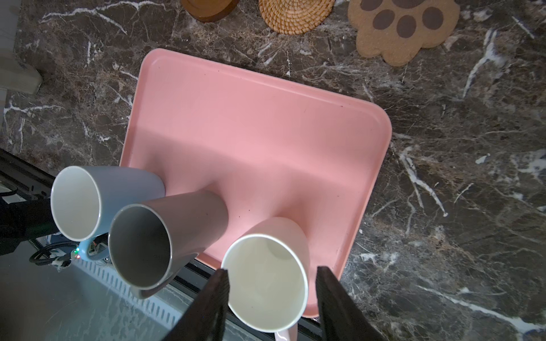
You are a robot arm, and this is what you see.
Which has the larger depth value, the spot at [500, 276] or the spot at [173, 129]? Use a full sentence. Between the spot at [173, 129] and the spot at [500, 276], the one that lies farther from the camera is the spot at [173, 129].
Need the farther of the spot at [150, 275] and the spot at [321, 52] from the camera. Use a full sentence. Depth comparison of the spot at [150, 275] and the spot at [321, 52]: the farther is the spot at [321, 52].
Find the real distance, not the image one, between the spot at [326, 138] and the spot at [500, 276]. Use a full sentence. Taking depth into account, the spot at [326, 138] and the spot at [500, 276] are 0.236 m apart.
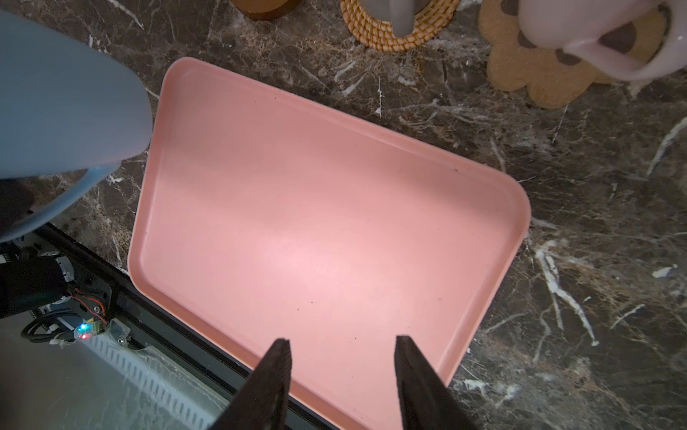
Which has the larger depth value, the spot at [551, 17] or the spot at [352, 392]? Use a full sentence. Between the spot at [352, 392] and the spot at [551, 17], the one that lies farther from the camera is the spot at [352, 392].
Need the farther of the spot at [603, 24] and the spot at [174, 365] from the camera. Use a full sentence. Depth comparison of the spot at [603, 24] and the spot at [174, 365]: the farther is the spot at [174, 365].
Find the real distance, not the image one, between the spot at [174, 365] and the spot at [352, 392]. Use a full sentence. Taking depth into account, the spot at [174, 365] and the spot at [352, 392] are 0.237 m apart.
